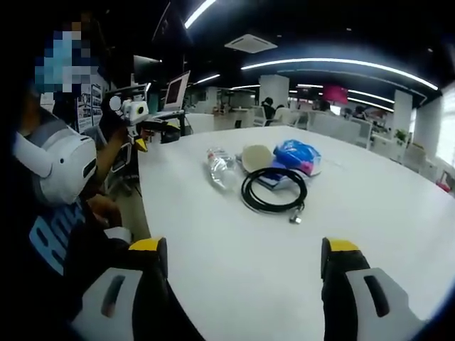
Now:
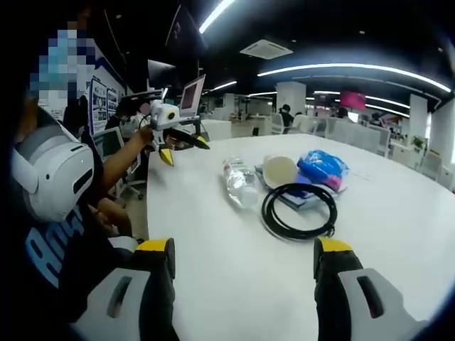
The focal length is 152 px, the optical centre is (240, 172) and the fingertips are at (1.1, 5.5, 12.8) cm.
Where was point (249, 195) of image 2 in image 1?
[230, 179]
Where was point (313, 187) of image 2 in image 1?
[287, 171]
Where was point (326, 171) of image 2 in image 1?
[299, 158]
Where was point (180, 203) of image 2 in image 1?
[171, 187]
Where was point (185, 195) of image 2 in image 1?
[173, 180]
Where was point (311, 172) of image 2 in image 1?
[285, 159]
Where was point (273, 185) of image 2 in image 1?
[250, 170]
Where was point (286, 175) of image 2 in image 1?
[263, 161]
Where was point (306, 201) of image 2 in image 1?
[279, 182]
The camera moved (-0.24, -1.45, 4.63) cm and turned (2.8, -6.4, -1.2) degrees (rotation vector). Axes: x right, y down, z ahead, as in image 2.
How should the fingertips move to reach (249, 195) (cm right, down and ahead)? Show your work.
Same point in image 1: (230, 179)
Lens distortion: small
Corrected for the turn = (230, 179) rotated by (-2.8, 6.4, 1.2) degrees = (247, 186)
Parallax in y = 186 − 195 = -9 px, too small to triangulate
Depth by eye ≈ 24.3 cm
Right of the camera = (x − centre x) × depth / focal length = (249 − 240) × 24.3 / 152 = 1.4 cm
Down from the camera = (y − centre y) × depth / focal length = (195 − 172) × 24.3 / 152 = 3.7 cm
From the fingertips = (right, down, depth) − fingertips = (1.4, 3.7, 24.3) − (1.1, 5.5, 12.8) = (0.3, -1.8, 11.5) cm
Would closing now pinch that exact spot? no
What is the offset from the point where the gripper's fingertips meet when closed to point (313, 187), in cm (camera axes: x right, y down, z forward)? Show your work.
Same point in image 1: (287, 171)
Lens distortion: small
Corrected for the turn = (287, 171) rotated by (-2.8, 6.4, 1.2) degrees = (306, 180)
Parallax in x = 306 − 313 = -7 px, too small to triangulate
Depth by eye ≈ 26.4 cm
Right of the camera ≈ 13.9 cm
Down from the camera ≈ 2.8 cm
From the fingertips = (right, down, depth) − fingertips = (13.9, 2.8, 26.4) − (1.1, 5.5, 12.8) = (12.8, -2.7, 13.6) cm
Would closing now pinch that exact spot? no
